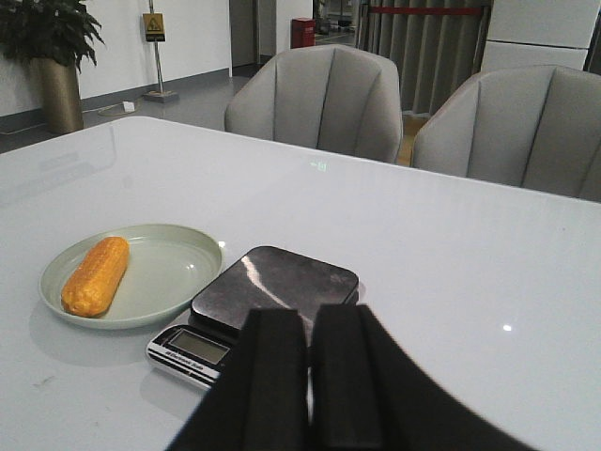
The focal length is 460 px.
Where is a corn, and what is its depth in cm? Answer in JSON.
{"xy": [88, 291], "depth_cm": 46.3}
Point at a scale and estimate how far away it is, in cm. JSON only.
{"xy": [272, 277], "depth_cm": 49.5}
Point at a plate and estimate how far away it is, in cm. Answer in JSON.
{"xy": [176, 260], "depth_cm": 57.6}
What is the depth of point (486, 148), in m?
1.08
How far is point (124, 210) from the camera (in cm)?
71.2
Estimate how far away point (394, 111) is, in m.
1.10
